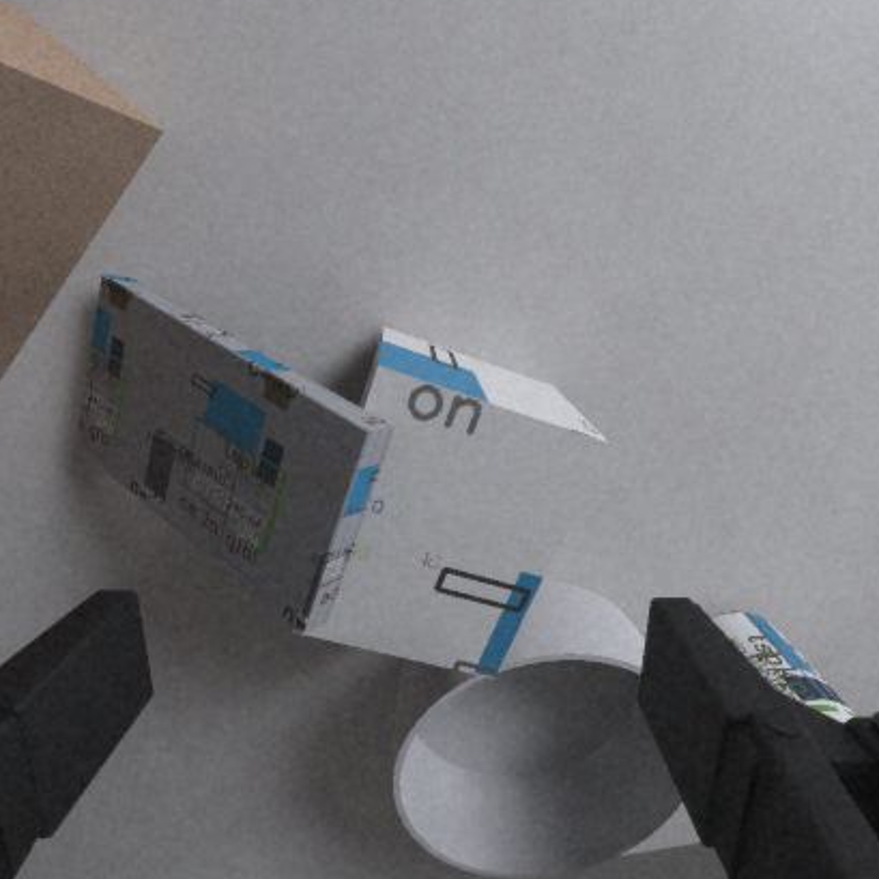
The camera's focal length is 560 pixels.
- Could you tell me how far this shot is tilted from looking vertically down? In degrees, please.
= 21
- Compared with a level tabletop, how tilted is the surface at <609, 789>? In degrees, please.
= 87
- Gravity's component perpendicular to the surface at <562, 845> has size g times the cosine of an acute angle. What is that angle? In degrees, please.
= 89
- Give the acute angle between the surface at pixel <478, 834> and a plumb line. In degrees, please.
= 2
